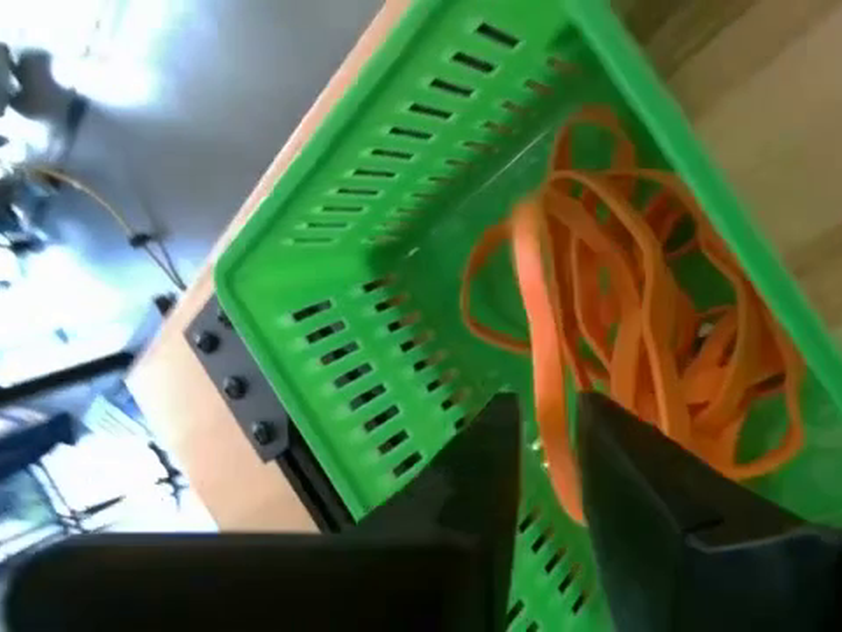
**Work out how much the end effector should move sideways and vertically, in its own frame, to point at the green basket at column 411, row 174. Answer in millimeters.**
32 mm left, 41 mm up

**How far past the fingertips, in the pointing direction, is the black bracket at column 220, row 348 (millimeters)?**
95 mm

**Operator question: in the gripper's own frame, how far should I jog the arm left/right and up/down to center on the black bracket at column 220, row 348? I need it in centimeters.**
11.4 cm left, 2.5 cm down

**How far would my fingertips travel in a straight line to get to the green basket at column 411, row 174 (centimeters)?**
7.0 cm

